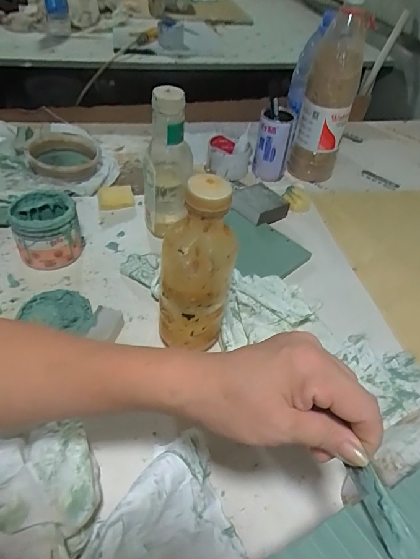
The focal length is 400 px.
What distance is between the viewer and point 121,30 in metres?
1.24

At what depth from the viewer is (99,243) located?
0.58 metres

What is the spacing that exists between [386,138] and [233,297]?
717 mm

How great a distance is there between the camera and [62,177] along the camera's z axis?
26.63 inches

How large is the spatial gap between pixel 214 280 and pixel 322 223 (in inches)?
13.56

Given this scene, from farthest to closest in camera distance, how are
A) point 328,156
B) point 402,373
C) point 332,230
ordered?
point 328,156 > point 332,230 > point 402,373

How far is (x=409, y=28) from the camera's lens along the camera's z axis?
1.33 m

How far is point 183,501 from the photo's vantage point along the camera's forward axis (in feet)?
1.07

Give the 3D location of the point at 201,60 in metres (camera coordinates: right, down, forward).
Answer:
(-0.025, -0.647, 1.181)

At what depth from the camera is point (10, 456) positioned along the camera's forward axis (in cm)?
33.1

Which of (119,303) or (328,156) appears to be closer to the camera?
(119,303)

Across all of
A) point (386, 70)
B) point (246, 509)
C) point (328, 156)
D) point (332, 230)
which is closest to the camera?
point (246, 509)

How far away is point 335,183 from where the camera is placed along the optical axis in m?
0.81

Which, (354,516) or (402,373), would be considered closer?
(354,516)

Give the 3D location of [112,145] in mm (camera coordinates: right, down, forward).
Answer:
(-200, -276, 821)

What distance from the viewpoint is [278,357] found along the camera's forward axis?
0.23 meters

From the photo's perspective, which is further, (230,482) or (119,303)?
(119,303)

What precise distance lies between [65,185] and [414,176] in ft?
2.27

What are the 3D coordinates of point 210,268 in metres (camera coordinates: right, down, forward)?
(0.000, -0.010, 0.359)

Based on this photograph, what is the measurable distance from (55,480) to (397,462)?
0.26 m

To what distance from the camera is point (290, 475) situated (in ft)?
1.24

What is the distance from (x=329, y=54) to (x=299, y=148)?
0.514 feet

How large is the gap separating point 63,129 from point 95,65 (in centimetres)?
43.4
